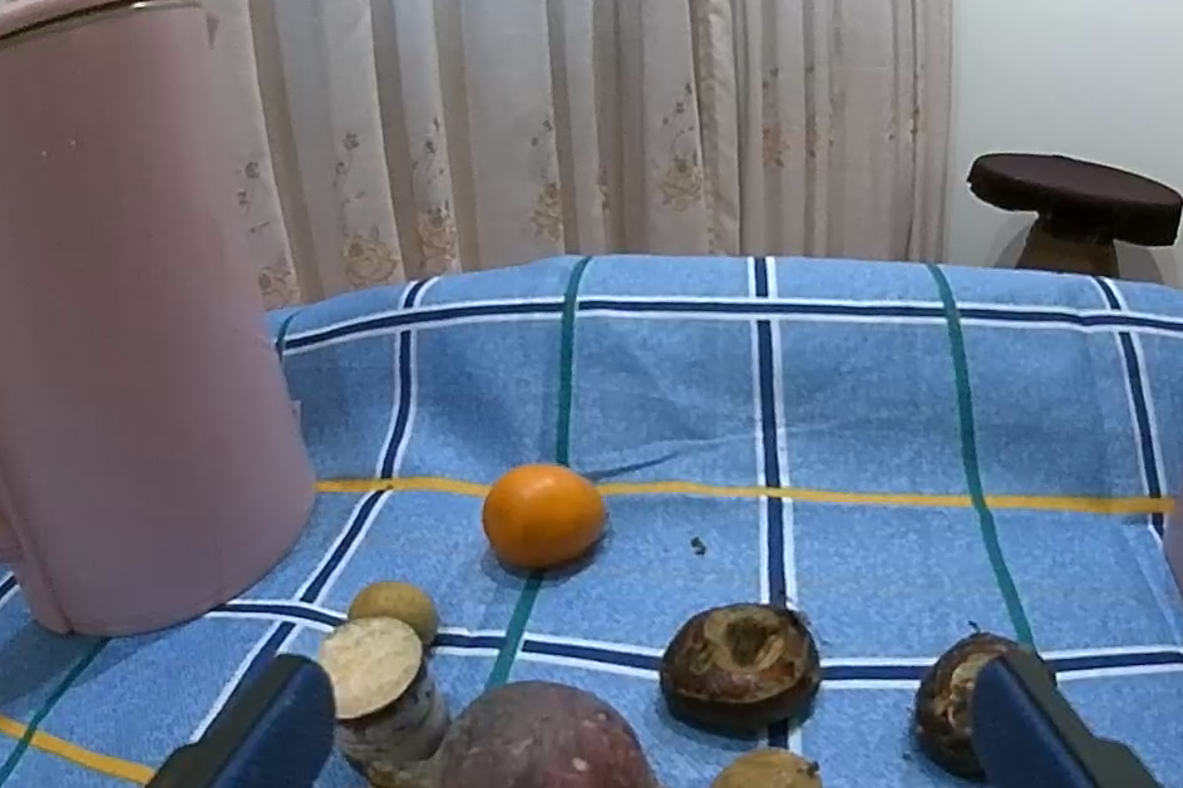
Sorting by position in the frame with the lowest in the image listed first, which of the pink jug or the smaller orange at (542,515) comes first?
Options: the smaller orange | the pink jug
Answer: the smaller orange
Suppose the pink jug was accidentally set down in the smaller orange at (542,515)'s spot. To return it, should it go left or right in this view?
Options: right | left
Answer: left
If someone said the smaller orange at (542,515) is nearer the camera than the pink jug, would they be wrong or right?
Options: wrong | right
Answer: wrong
Mirror this picture across its vertical midline: is the pink jug now right or left of centre?
Options: left | right
Answer: right
